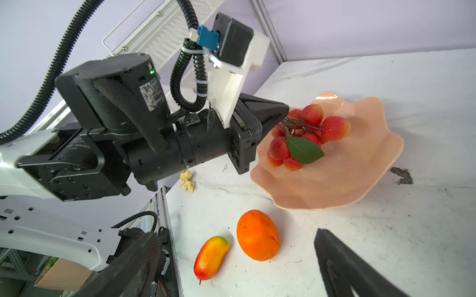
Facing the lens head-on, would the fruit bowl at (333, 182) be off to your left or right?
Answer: Left
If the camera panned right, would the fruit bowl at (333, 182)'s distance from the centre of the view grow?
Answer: No
